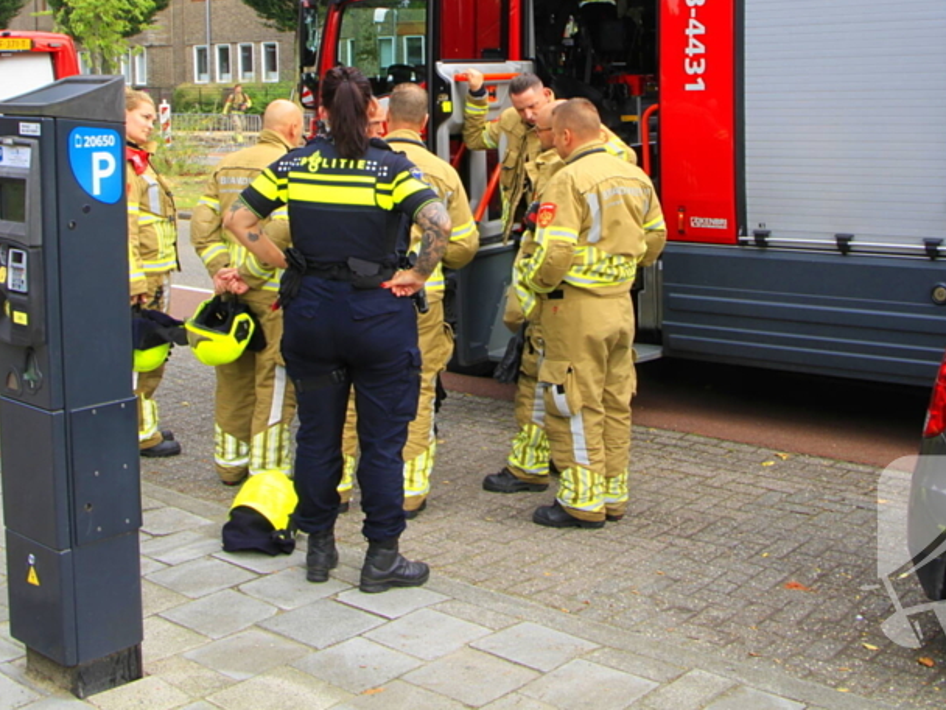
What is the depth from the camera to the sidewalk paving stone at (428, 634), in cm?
407.0
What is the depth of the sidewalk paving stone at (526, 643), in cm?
396.7
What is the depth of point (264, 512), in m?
4.840
